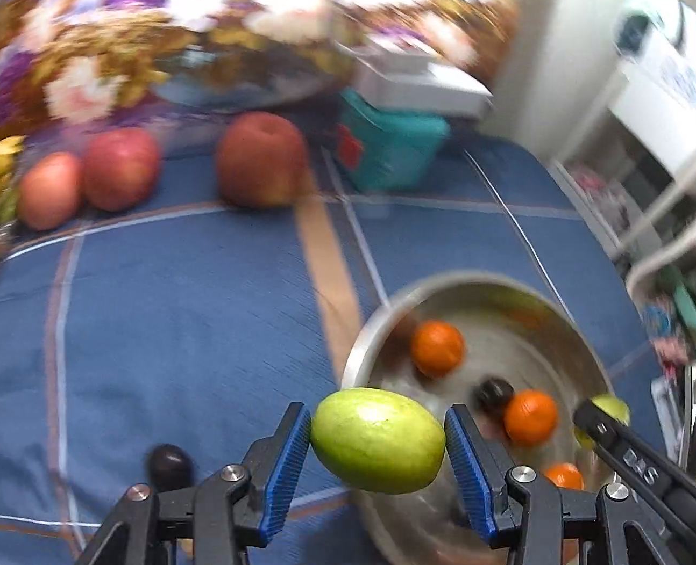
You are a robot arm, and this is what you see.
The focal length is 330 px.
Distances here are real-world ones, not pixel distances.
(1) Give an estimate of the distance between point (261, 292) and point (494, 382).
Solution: 16.4 cm.
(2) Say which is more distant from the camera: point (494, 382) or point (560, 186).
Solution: Point (560, 186).
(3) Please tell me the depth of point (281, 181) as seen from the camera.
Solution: 23.3 cm.
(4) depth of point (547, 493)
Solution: 5.7 cm.
